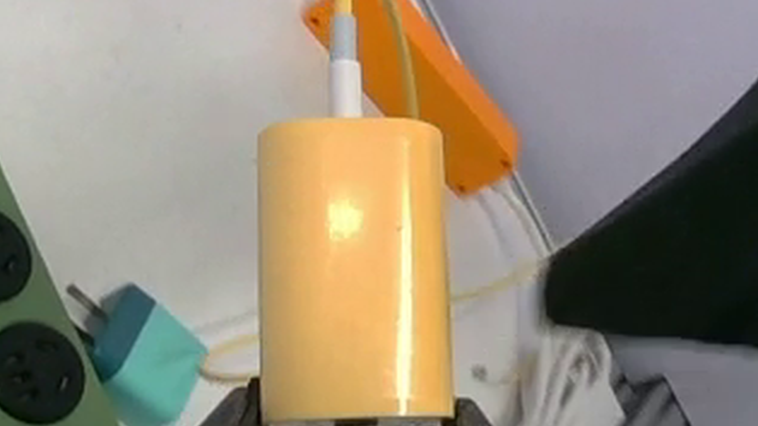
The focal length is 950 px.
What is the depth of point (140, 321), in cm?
36.4
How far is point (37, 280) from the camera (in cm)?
33.3
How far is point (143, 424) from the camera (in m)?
0.363
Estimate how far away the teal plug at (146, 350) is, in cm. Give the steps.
Physical span ≈ 5.3 cm
Edge pixels: (117, 292), (178, 415)
Apparent span = √((178 - 117)² + (415 - 292)²) = 137 px
Depth = focal length · physical span / apparent span = 950 · 5.3 / 137 = 36.8 cm
